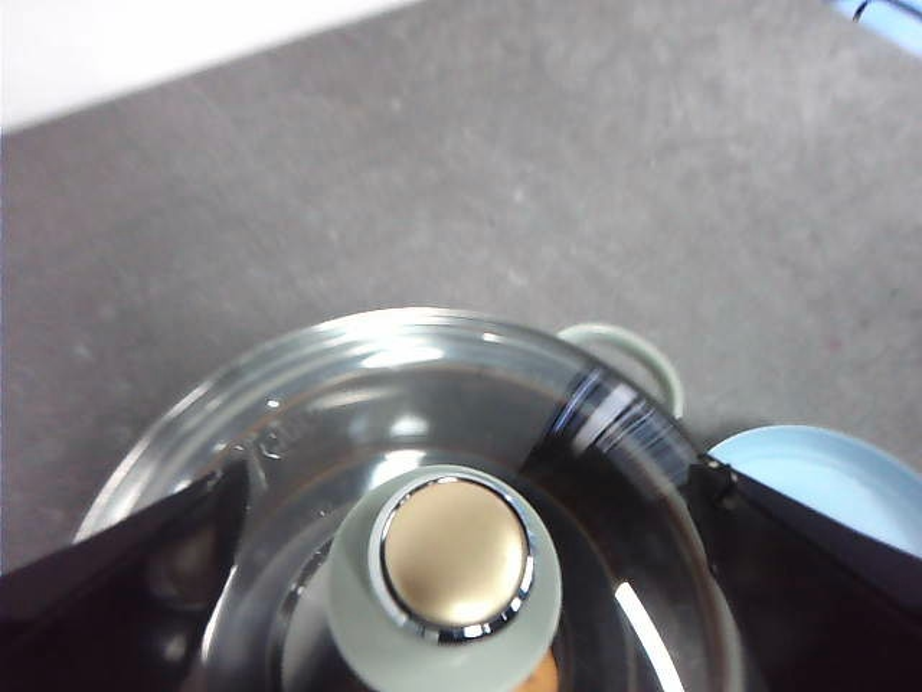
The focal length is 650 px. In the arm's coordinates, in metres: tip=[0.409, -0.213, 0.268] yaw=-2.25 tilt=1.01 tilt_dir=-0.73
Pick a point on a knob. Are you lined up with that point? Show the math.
Knob: at (450, 554)
Spot straight below the gripper: (453, 571)
Error right in the image ≈ -0.001 m
Error up in the image ≈ 0.004 m
Image right, in the arm's axes = (cos(yaw), sin(yaw)) = (cos(-2.25), sin(-2.25)) = (-0.628, -0.778)
Image up, in the arm's axes = (-sin(yaw), cos(yaw)) = (0.778, -0.628)
Move = error right · image right + error up · image up = -0.001 · (-0.628, -0.778) + 0.004 · (0.778, -0.628) = (0.004, -0.002) m
Goal = tip + move = (0.409, -0.213) + (0.004, -0.002) = (0.413, -0.215) m
Distance to move = √(0.004² + (-0.002)²) = 0.004 m
Lined up (within 0.02 m)? 0.004 < 0.02, so yes
